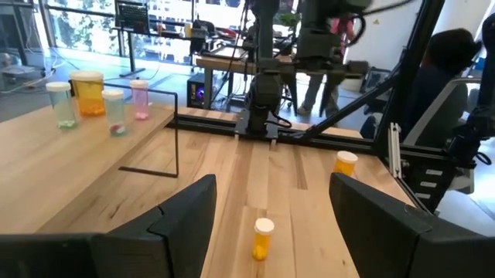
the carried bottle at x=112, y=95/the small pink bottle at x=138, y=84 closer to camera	The carried bottle.
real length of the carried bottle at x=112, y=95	6cm.
